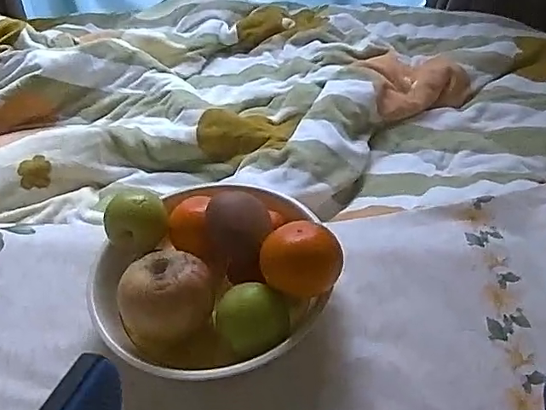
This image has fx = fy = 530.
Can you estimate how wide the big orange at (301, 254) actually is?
It's about 2.3 inches across.
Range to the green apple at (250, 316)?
Looks like 13.9 inches.
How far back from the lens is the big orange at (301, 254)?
Estimated at 14.2 inches.
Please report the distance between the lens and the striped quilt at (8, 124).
It's 35.2 inches away.
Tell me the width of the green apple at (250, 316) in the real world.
It's about 2.0 inches across.
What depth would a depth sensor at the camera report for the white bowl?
It's roughly 13.7 inches from the lens.
